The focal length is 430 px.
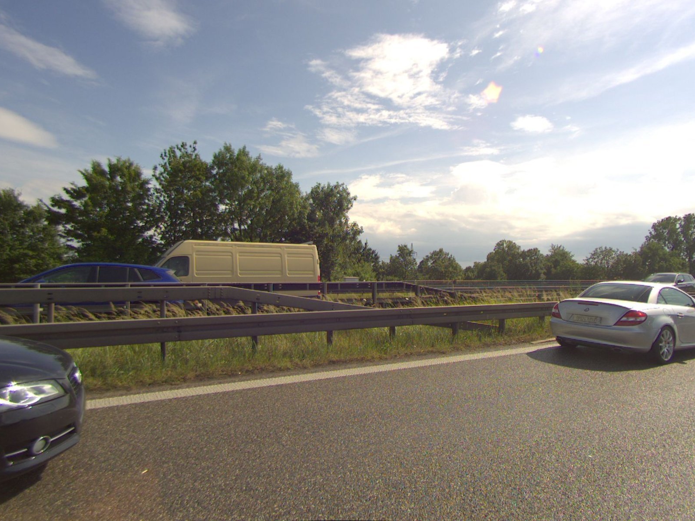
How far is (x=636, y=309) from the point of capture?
683 cm

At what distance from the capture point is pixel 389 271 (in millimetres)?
78177

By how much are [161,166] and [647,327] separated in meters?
31.5

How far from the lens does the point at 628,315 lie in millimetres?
6694

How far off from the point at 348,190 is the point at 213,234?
41.9 feet

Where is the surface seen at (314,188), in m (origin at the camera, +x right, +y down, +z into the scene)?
(-2.76, -5.68, 35.31)

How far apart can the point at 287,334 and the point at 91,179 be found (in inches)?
983

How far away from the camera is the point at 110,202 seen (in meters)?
27.2

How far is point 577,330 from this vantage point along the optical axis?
23.7 ft

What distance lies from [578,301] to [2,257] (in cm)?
1696

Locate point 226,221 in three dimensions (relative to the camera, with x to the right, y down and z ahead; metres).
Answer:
(-8.96, -2.79, 31.57)

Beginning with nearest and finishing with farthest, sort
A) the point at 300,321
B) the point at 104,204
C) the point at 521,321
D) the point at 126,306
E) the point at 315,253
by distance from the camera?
1. the point at 300,321
2. the point at 126,306
3. the point at 521,321
4. the point at 315,253
5. the point at 104,204

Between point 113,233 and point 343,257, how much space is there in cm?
1789

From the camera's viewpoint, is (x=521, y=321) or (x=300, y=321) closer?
(x=300, y=321)

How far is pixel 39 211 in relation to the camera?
32544mm

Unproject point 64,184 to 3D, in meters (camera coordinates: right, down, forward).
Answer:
(-18.05, -4.63, 27.24)

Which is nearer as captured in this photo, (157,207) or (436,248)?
(157,207)

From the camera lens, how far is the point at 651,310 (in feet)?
22.7

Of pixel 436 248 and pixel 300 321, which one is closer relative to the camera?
pixel 300 321

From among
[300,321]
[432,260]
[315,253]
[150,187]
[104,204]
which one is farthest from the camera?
[432,260]

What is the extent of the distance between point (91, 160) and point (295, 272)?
2028cm

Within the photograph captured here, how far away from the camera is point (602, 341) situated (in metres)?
6.88

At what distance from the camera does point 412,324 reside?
864cm
